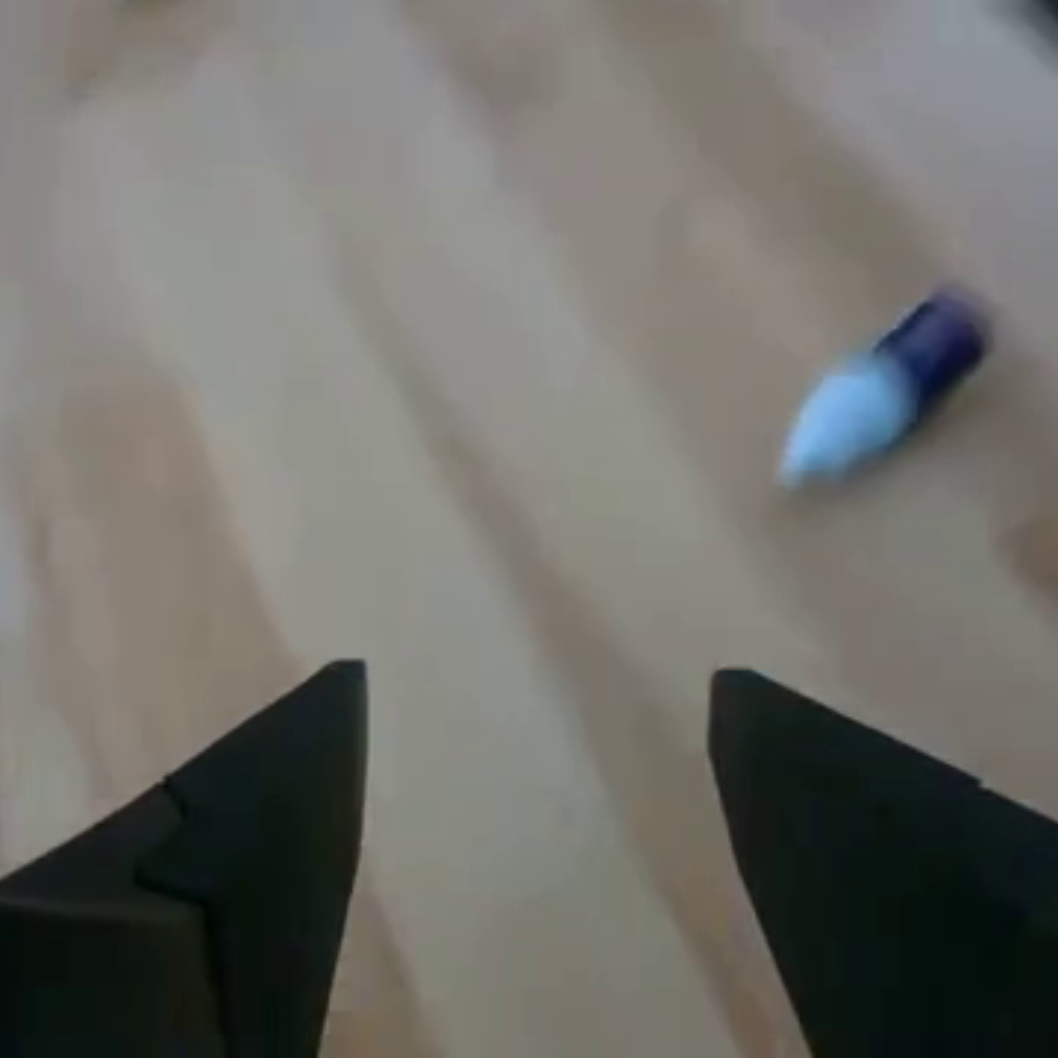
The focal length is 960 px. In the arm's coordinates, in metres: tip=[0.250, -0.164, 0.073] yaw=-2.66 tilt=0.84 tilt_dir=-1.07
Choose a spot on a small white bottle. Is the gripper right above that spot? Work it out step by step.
Small white bottle: at (877, 383)
Going straight down, the gripper lands at: (524, 823)
Offset right in the picture ~ 0.069 m
Offset up in the picture ~ 0.076 m
Picture right, in the arm's axes = (cos(yaw), sin(yaw)) = (cos(-2.66), sin(-2.66)) = (-0.886, -0.463)
Picture up, in the arm's axes = (-sin(yaw), cos(yaw)) = (0.463, -0.886)
Move = offset right * picture right + offset up * picture up = 0.069 * (-0.886, -0.463) + 0.076 * (0.463, -0.886) = (-0.026, -0.099) m
Goal = tip + move = (0.250, -0.164) + (-0.026, -0.099) = (0.224, -0.263) m
Length of the move = sqrt((-0.026)**2 + (-0.099)**2) = 0.102 m
Lined up (within 0.02 m)? 0.102 >= 0.02, so no
